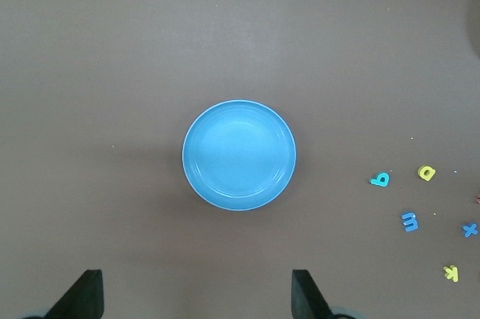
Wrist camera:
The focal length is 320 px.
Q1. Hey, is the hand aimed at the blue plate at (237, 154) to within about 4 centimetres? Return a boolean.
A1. False

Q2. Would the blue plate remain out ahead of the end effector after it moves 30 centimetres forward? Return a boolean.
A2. True

